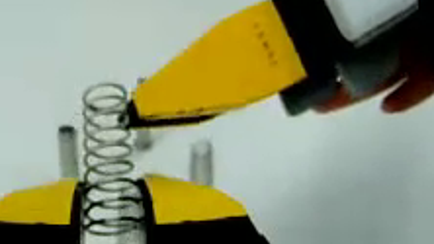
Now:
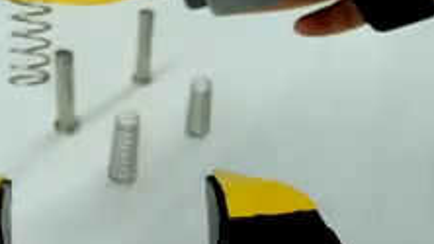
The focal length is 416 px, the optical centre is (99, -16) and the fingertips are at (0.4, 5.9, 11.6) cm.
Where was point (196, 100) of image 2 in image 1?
[198, 163]
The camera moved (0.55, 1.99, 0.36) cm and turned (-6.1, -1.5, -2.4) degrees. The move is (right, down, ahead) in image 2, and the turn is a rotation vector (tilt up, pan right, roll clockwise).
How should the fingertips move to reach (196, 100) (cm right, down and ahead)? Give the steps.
Same point in image 1: (198, 163)
Lens distortion: too large to triangulate
Depth ≈ 27.4 cm
Right of the camera ≈ 6.7 cm
Down from the camera ≈ 8.0 cm
Offset = (right, down, depth) - fingertips = (6.7, 8.0, 27.4) - (0.4, 5.9, 11.6) = (6.3, 2.1, 15.8) cm
If I closed now, would that point be between the fingertips? no
